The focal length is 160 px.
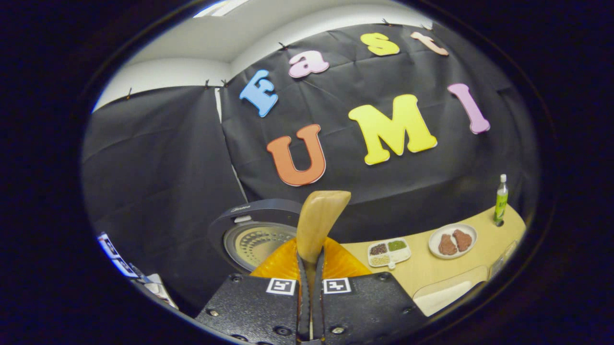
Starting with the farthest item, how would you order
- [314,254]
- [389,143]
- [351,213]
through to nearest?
1. [351,213]
2. [389,143]
3. [314,254]

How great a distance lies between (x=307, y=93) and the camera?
0.694 m

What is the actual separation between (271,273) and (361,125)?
27.04 inches

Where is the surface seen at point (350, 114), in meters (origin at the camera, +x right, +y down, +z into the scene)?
(0.194, -0.319, 0.628)

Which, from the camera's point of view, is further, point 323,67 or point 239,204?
point 239,204

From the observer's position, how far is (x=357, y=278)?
6.8 centimetres

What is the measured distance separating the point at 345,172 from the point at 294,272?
629mm

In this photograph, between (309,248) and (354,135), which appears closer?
(309,248)

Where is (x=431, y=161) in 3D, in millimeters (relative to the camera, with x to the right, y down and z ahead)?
(554, -72, 521)

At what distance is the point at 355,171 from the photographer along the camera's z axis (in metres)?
0.665

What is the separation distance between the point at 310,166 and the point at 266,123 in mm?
386

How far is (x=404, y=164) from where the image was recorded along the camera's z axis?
0.585 meters

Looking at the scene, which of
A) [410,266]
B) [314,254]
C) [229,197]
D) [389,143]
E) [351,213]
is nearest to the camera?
[314,254]

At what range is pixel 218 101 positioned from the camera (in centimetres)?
89.0

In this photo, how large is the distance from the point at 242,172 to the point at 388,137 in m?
0.819

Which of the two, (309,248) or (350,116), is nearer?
(309,248)

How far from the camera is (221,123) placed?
0.897m

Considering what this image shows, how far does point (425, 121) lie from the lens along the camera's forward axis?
502 mm

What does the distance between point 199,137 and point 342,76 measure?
96.0 centimetres

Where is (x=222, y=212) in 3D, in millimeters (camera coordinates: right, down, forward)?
(-536, 259, 823)

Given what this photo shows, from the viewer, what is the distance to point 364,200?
0.665m

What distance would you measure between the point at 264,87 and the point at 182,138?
64.7cm

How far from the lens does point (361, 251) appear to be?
551mm
